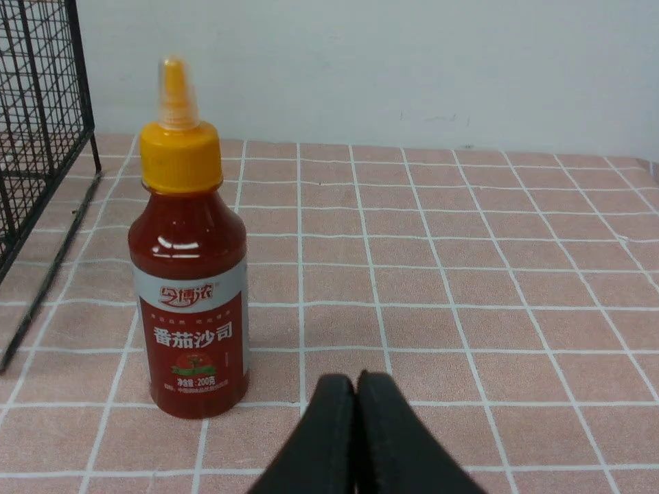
> Depth estimate for point <595, 190>, please. No need to be exact.
58 cm
> What's the camera depth reading for point <170, 276>? No need to be exact.
29 cm
> How much farther from the viewer is point <616, 37> than point <145, 256>? No need to be exact.
27 cm
> Tell me the distance from the viewpoint to point <456, 102>. No need to be exact.
60 cm
> Say the depth of point <621, 221>. No need to be exact.
54 cm
> In this picture, how far from the camera is point <456, 76>? No need to be exact.
58 cm
> how far point <616, 37> from point <145, 256>
No need to be exact.
48 cm
